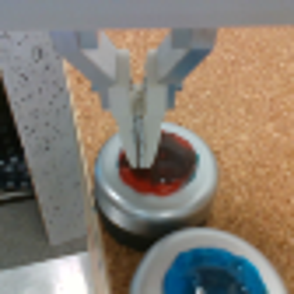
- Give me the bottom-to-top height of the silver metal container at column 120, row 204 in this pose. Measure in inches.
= 1.6
